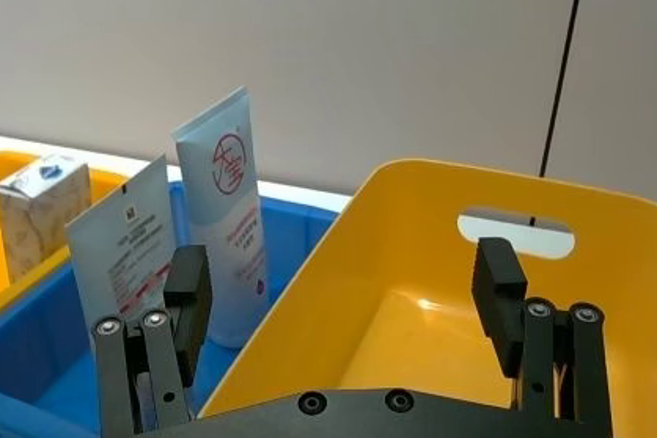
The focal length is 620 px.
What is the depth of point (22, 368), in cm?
38.1
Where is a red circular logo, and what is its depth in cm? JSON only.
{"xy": [228, 162], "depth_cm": 38.1}
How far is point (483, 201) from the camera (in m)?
0.436
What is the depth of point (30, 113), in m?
0.745
